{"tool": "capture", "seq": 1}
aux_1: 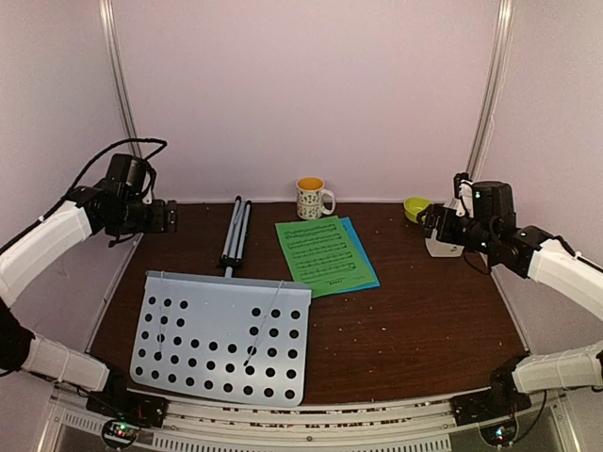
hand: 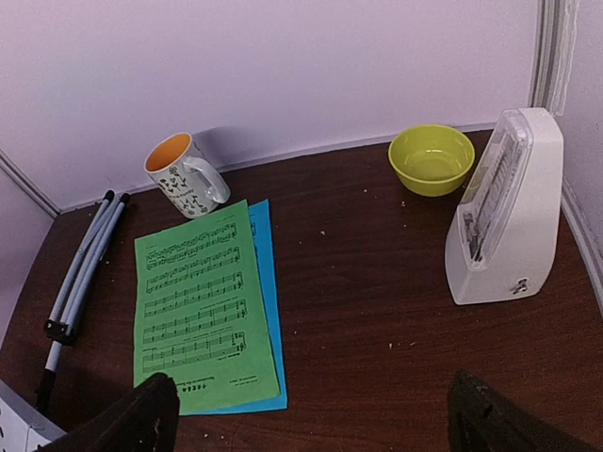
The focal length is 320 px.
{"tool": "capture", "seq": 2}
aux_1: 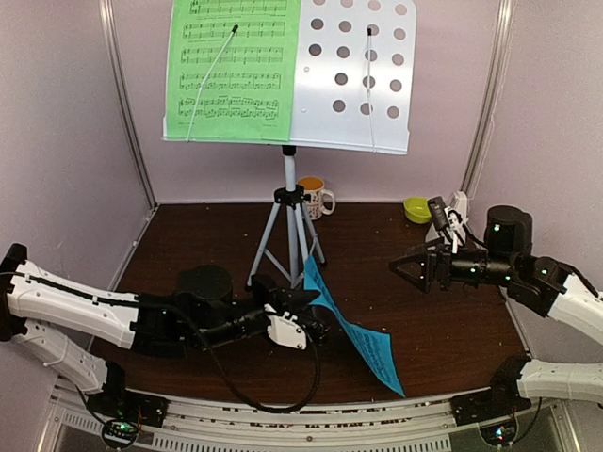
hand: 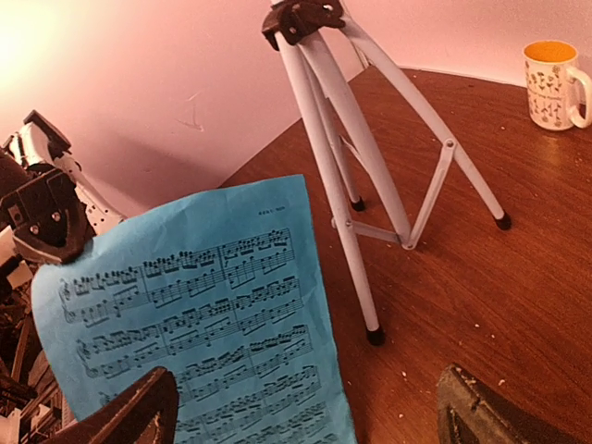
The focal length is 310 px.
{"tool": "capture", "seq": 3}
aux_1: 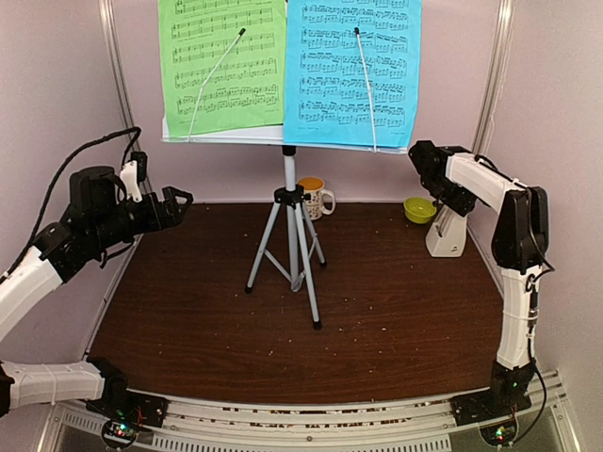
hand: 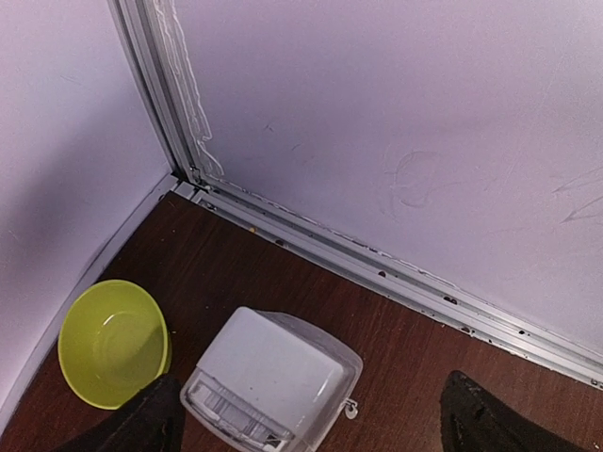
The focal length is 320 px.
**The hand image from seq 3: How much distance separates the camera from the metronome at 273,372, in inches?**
3.3 inches

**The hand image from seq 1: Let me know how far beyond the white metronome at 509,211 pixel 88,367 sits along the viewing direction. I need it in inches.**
7.2 inches

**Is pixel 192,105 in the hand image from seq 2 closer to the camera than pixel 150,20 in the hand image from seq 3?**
No

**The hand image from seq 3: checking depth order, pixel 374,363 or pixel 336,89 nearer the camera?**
Pixel 336,89

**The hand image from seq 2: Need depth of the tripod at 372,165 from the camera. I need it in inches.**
11.1 inches

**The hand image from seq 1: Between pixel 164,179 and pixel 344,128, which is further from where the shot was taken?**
Pixel 344,128

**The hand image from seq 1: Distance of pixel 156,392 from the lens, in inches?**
3.2 inches

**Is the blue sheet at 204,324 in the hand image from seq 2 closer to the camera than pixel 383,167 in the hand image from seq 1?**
Yes

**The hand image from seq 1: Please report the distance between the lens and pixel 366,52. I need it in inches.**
15.9 inches

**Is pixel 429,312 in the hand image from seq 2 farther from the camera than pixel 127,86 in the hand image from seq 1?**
No

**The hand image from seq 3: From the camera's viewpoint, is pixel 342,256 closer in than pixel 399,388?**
No

